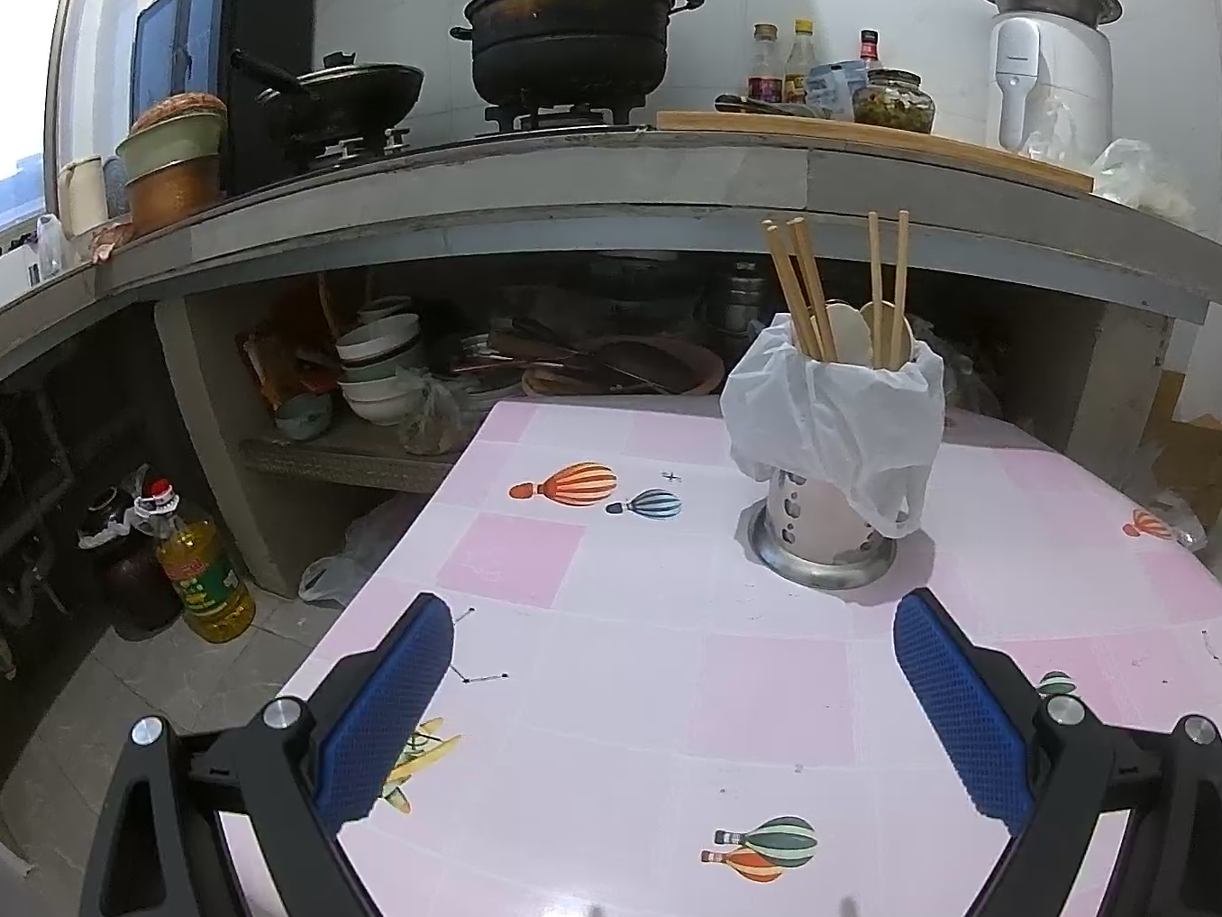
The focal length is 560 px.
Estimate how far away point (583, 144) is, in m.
0.440
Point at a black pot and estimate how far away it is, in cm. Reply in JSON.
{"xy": [553, 41], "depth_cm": 52.4}
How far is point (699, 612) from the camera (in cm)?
36.5
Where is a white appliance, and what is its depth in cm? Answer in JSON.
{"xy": [1049, 73], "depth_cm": 54.3}
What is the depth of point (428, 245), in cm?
54.4
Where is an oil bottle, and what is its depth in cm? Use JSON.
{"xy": [218, 602], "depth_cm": 78.3}
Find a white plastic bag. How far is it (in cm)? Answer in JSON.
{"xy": [863, 431], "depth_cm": 31.3}
